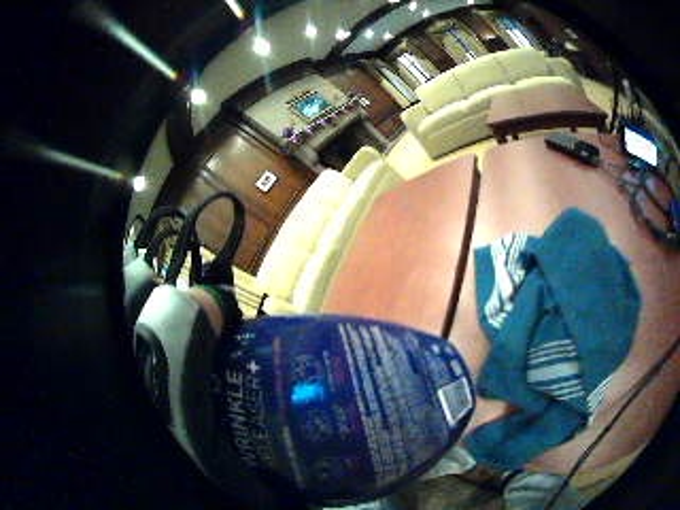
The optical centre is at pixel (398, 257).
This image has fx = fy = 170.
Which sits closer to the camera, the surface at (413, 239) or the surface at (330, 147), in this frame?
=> The surface at (413, 239)
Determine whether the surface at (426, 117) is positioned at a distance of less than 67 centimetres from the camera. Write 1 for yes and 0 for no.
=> 0
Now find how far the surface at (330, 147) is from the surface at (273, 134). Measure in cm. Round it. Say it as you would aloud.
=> One hundred nineteen centimetres
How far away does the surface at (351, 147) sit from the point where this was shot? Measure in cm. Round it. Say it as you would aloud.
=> Three hundred five centimetres
